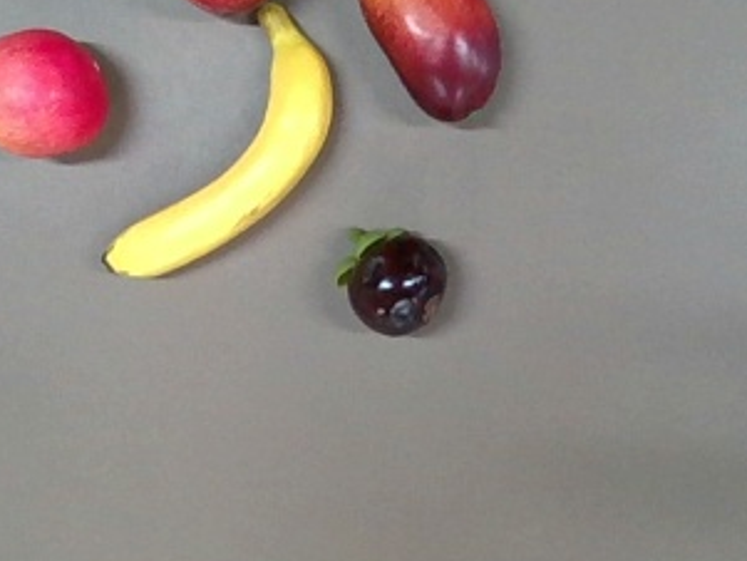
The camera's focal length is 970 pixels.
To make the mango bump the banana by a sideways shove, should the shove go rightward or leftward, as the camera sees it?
leftward

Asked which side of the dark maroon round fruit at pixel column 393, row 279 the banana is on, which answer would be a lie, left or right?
right

